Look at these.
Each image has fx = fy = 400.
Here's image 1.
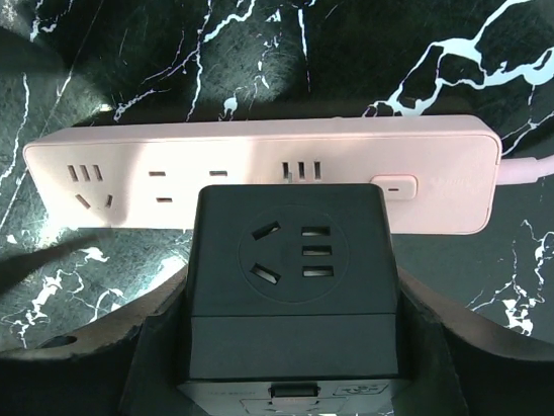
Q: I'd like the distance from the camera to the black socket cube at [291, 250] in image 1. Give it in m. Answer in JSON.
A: {"answer_m": 0.110}
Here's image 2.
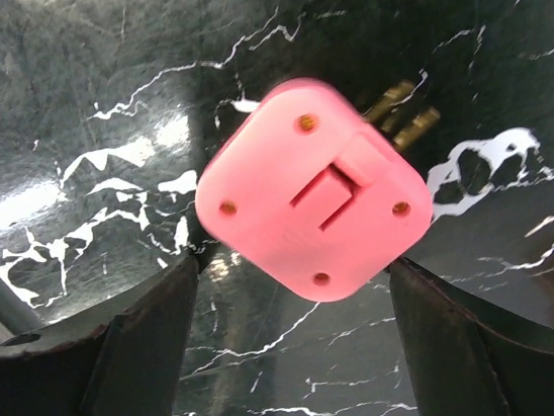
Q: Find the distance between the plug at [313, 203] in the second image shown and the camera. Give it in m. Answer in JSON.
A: {"answer_m": 0.119}
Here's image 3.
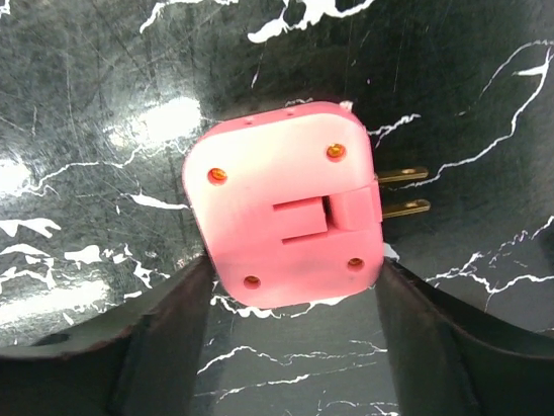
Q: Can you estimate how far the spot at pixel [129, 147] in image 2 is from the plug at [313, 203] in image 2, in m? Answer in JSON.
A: {"answer_m": 0.064}
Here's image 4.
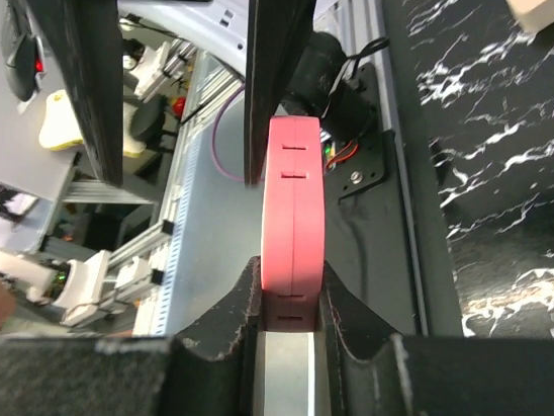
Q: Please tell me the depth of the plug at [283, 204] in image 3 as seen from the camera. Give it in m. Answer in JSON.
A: {"answer_m": 0.124}
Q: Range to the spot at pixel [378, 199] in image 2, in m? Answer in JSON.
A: {"answer_m": 0.117}
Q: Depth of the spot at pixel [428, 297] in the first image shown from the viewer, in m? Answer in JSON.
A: {"answer_m": 0.098}
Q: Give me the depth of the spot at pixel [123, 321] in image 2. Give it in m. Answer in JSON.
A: {"answer_m": 0.088}
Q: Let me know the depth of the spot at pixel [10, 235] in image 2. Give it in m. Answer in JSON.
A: {"answer_m": 0.152}
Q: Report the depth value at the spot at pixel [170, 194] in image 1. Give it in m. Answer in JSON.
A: {"answer_m": 0.174}
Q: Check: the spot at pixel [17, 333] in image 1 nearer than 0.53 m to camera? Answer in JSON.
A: {"answer": true}
